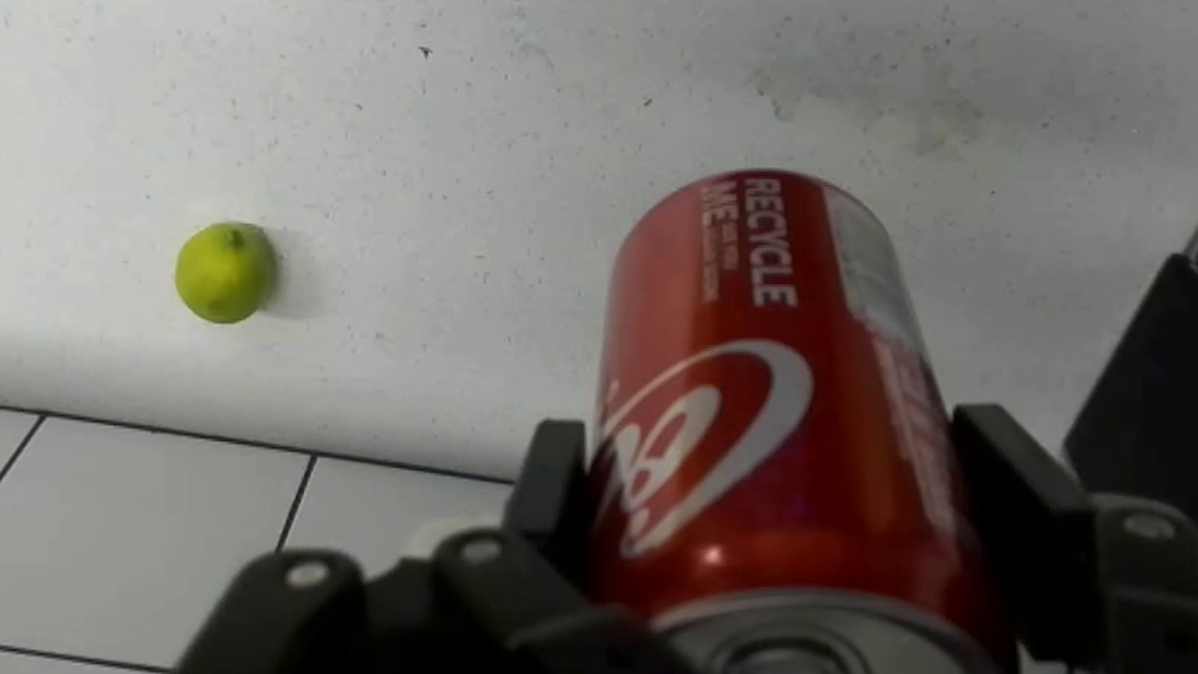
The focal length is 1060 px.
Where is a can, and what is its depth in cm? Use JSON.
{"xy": [783, 537], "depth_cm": 12.5}
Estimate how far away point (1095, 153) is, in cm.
61.9
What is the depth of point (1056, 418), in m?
0.735
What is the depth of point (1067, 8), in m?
0.571
